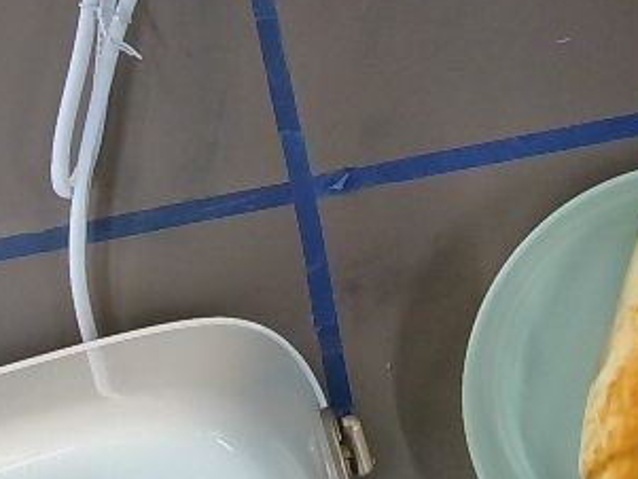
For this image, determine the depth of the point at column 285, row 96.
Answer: Roughly 43.8 cm.
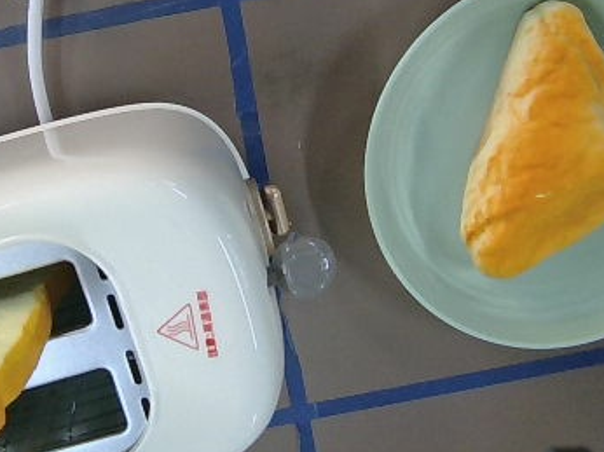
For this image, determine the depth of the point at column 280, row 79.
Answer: Roughly 42.6 cm.
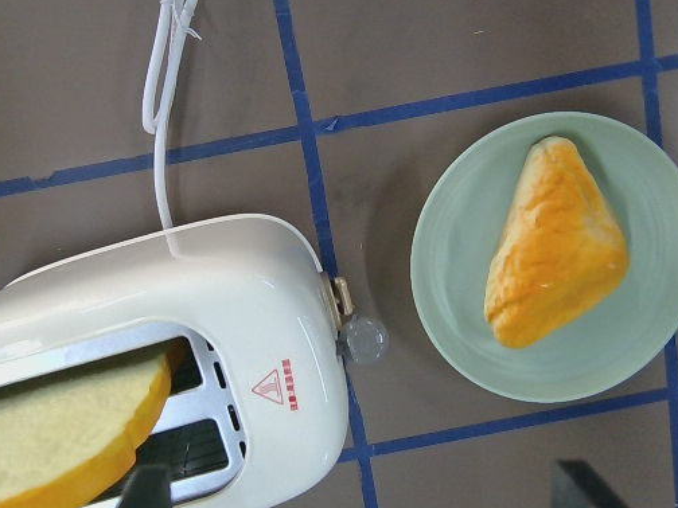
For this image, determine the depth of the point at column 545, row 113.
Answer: Roughly 43.4 cm.
